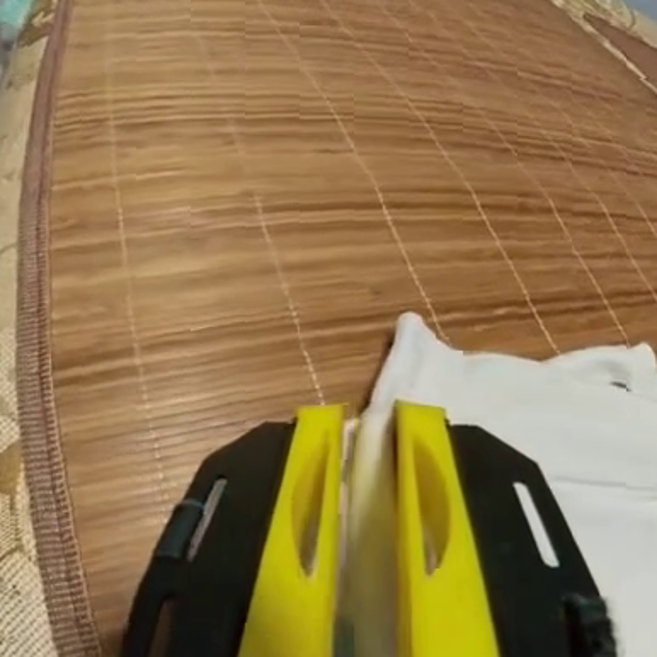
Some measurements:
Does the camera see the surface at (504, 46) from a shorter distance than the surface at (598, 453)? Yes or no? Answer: No
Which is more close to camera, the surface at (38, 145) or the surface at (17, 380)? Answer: surface at (17, 380)
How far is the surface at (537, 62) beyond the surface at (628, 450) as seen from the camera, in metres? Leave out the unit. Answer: 0.35
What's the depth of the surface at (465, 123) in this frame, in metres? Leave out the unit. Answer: 0.41
